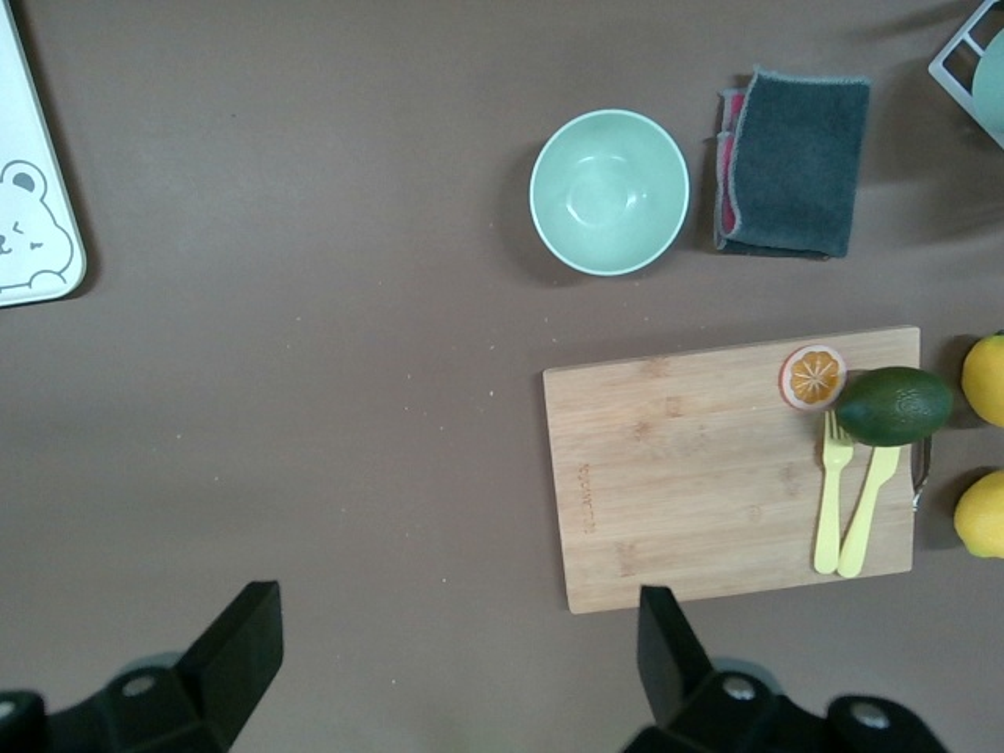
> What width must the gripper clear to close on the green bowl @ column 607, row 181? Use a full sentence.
The real-world width of the green bowl @ column 607, row 181 is close to 4.6 in.
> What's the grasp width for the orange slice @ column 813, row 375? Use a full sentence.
To grasp the orange slice @ column 813, row 375, the gripper must open about 2.2 in.
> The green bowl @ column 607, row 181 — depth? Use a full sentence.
The depth of the green bowl @ column 607, row 181 is 19.2 in.
